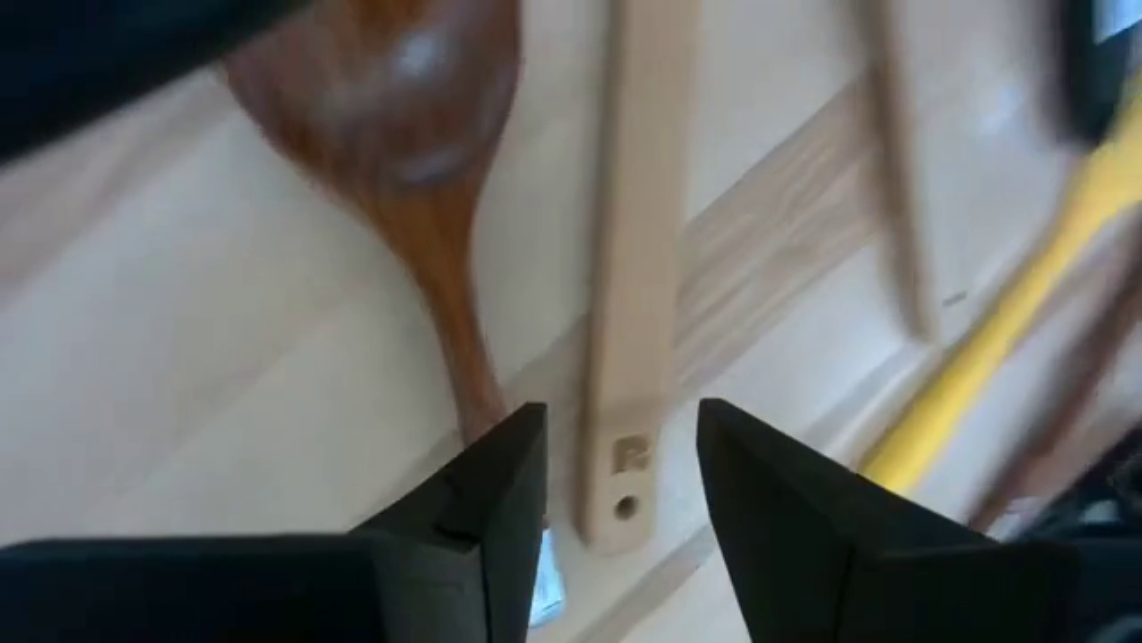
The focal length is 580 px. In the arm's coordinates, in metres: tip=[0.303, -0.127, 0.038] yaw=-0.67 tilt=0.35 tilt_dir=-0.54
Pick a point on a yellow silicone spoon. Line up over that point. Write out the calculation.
Yellow silicone spoon: at (1000, 322)
Going straight down, the gripper lands at: (550, 345)
Error right in the picture ≈ 0.160 m
Error up in the picture ≈ -0.007 m, ignoring height (the point only appears above the landing spot because of the viewpoint)
Picture right, in the arm's axes = (cos(yaw), sin(yaw)) = (cos(-0.67), sin(-0.67)) = (0.784, -0.621)
Picture up, in the arm's axes = (-sin(yaw), cos(yaw)) = (0.621, 0.784)
Move = error right * picture right + error up * picture up = 0.160 * (0.784, -0.621) + (-0.007) * (0.621, 0.784) = (0.121, -0.105) m
Goal = tip + move = (0.303, -0.127) + (0.121, -0.105) = (0.424, -0.232) m
Length of the move = sqrt(0.121^2 + (-0.105)^2) = 0.160 m
Lined up to begin with (within 0.02 m)? 0.160 >= 0.02, so no
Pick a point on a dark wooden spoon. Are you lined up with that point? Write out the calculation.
Dark wooden spoon: at (420, 161)
Going straight down, the gripper lands at: (550, 345)
Error right in the picture ≈ -0.031 m
Error up in the picture ≈ 0.048 m
Picture right, in the arm's axes = (cos(yaw), sin(yaw)) = (cos(-0.67), sin(-0.67)) = (0.784, -0.621)
Picture up, in the arm's axes = (-sin(yaw), cos(yaw)) = (0.621, 0.784)
Move = error right * picture right + error up * picture up = -0.031 * (0.784, -0.621) + 0.048 * (0.621, 0.784) = (0.006, 0.057) m
Goal = tip + move = (0.303, -0.127) + (0.006, 0.057) = (0.309, -0.070) m
Length of the move = sqrt(0.006^2 + 0.057^2) = 0.057 m
Lined up (within 0.02 m)? 0.057 >= 0.02, so no
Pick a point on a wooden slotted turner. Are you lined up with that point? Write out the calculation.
Wooden slotted turner: at (628, 306)
Going straight down, the gripper lands at: (550, 345)
Error right in the picture ≈ 0.022 m
Error up in the picture ≈ 0.010 m
Picture right, in the arm's axes = (cos(yaw), sin(yaw)) = (cos(-0.67), sin(-0.67)) = (0.784, -0.621)
Picture up, in the arm's axes = (-sin(yaw), cos(yaw)) = (0.621, 0.784)
Move = error right * picture right + error up * picture up = 0.022 * (0.784, -0.621) + 0.010 * (0.621, 0.784) = (0.023, -0.006) m
Goal = tip + move = (0.303, -0.127) + (0.023, -0.006) = (0.326, -0.133) m
Length of the move = sqrt(0.023^2 + (-0.006)^2) = 0.024 m
Lined up (within 0.02 m)? 0.024 >= 0.02, so no
